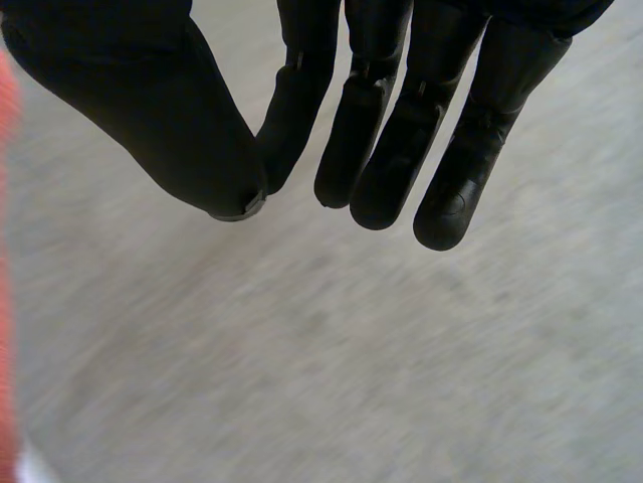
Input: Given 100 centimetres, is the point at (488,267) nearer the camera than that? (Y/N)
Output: Y
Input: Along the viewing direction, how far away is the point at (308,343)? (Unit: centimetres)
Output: Roughly 54.6 centimetres.
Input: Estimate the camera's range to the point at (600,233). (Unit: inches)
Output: Around 22.1 inches.
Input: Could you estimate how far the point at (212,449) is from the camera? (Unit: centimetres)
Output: Its depth is about 52.1 centimetres.
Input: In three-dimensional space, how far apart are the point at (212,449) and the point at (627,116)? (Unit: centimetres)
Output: About 77.8 centimetres.
